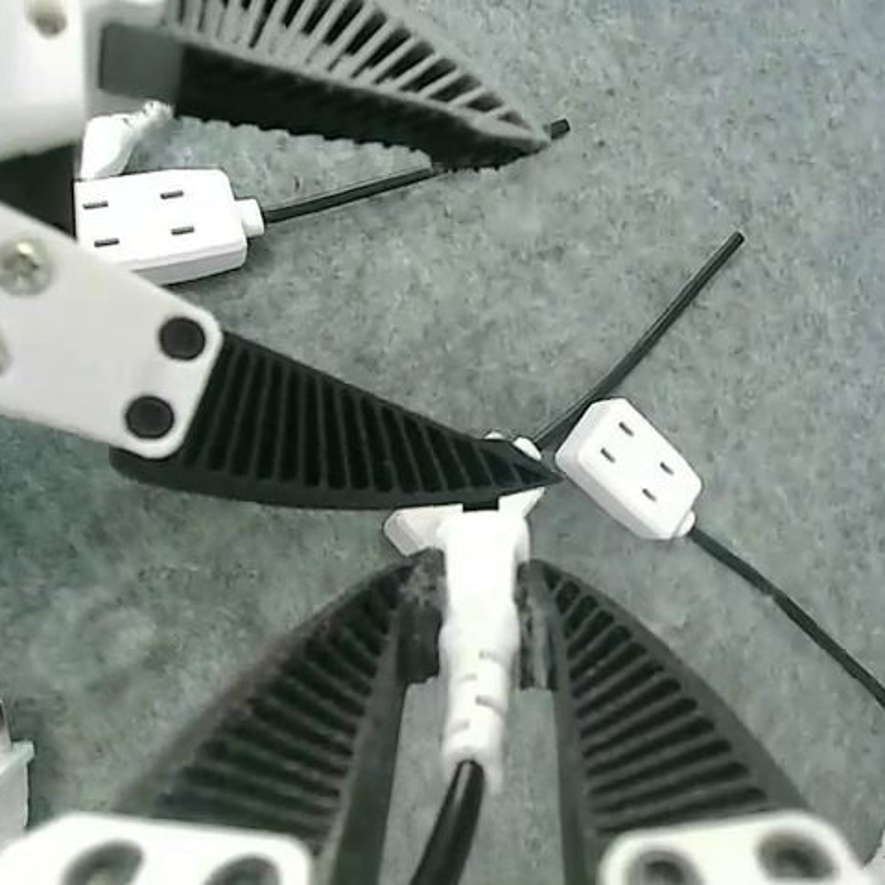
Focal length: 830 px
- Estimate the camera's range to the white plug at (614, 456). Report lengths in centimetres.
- 28.5 centimetres.
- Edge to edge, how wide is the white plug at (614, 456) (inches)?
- 1.3 inches.
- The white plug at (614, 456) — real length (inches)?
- 2.3 inches.
